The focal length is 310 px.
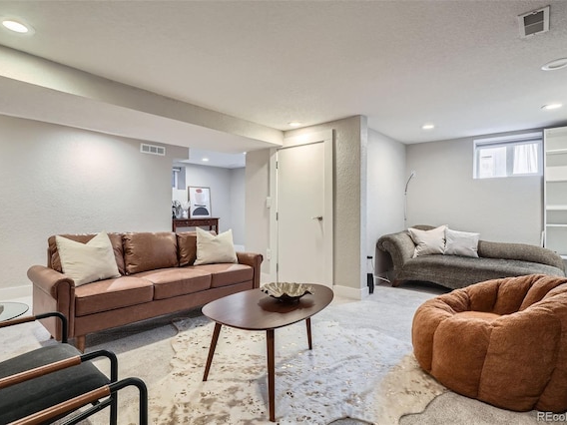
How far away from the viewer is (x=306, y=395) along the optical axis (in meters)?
1.79

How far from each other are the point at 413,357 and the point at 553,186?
3.66m

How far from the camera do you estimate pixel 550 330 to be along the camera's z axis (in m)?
1.62

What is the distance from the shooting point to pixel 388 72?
2.56 metres

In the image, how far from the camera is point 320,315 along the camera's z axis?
10.4 feet

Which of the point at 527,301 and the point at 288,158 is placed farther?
the point at 288,158

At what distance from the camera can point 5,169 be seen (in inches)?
147

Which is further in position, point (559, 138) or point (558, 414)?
point (559, 138)

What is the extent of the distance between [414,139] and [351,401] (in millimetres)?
4435

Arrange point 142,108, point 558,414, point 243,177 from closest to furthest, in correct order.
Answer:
point 558,414 → point 142,108 → point 243,177

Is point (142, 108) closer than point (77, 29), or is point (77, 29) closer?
point (77, 29)

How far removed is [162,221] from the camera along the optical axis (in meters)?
5.24

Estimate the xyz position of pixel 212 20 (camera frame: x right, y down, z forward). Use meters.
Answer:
(-0.44, -1.17, 1.86)

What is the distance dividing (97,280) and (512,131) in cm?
562

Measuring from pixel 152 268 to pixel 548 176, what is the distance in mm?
5183

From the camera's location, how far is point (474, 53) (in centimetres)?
225

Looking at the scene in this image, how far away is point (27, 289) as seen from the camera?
152 inches

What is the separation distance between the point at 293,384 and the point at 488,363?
1122mm

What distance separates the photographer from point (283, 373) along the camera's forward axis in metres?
2.03

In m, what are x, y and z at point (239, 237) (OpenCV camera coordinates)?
(-1.32, 0.76, 9.07)

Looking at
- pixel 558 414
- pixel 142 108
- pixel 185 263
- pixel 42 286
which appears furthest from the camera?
pixel 185 263

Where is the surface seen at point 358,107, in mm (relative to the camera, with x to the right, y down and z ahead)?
(854, -1195, 3466)

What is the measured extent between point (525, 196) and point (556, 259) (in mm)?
1016
